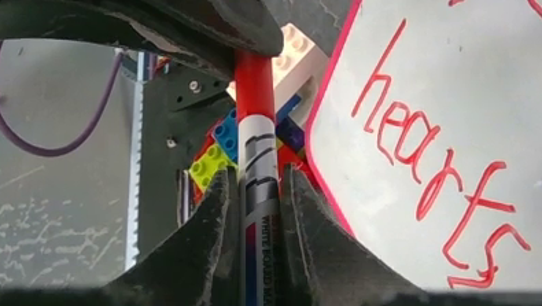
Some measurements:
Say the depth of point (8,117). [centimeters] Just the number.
68.6
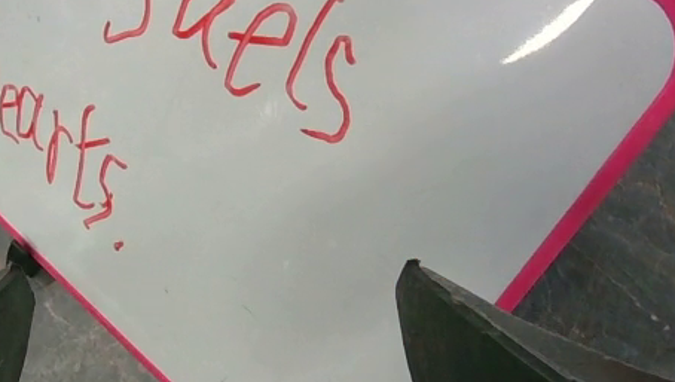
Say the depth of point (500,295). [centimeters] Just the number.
23.6
